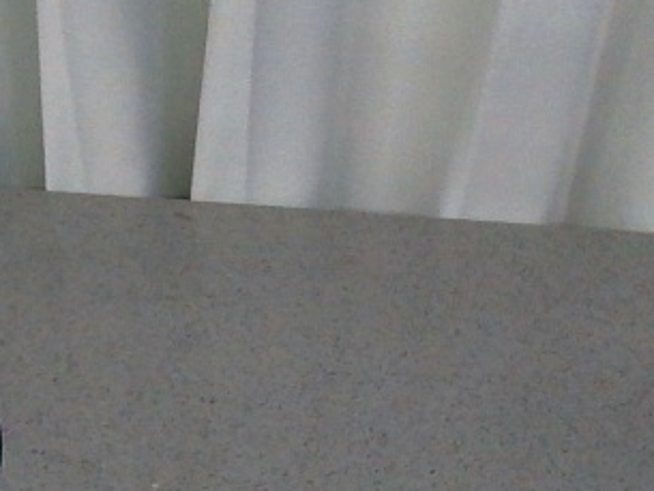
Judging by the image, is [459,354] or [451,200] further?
[451,200]

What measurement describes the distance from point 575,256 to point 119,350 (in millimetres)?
350

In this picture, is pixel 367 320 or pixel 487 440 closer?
pixel 487 440

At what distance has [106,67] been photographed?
0.62 metres

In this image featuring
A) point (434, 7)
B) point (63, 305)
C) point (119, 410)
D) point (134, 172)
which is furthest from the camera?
point (134, 172)

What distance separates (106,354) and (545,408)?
0.27 meters

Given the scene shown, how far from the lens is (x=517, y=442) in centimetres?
48.3

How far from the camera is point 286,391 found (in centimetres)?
50.5

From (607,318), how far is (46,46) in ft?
1.44

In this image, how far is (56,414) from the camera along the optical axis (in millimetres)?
474

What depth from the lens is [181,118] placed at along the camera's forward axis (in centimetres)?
68.1

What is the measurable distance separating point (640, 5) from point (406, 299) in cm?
26.2

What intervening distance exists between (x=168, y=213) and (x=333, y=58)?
0.18 meters

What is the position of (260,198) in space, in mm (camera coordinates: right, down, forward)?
(-54, -38, 692)

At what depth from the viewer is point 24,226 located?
0.65 metres

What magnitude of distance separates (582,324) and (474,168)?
15.1 centimetres

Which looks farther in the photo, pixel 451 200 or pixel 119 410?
pixel 451 200

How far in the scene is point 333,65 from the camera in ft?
2.06

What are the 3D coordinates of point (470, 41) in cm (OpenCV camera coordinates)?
(10.3, -14.7, 62.6)

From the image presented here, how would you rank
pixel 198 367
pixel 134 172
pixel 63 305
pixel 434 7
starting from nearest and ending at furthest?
1. pixel 198 367
2. pixel 63 305
3. pixel 434 7
4. pixel 134 172

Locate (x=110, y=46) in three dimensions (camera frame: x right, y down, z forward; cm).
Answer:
(-15.7, -14.5, 61.1)

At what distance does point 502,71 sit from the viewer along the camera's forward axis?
2.028 ft

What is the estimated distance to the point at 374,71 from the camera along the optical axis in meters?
0.64
